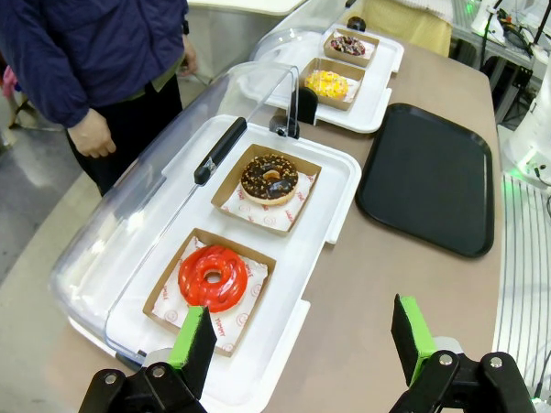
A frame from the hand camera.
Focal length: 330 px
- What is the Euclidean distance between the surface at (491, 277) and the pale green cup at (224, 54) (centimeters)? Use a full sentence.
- I can't find the pale green cup in this picture.
- Locate any tray and estimate the distance from the camera (centimeters).
- (428, 177), 58.5 centimeters
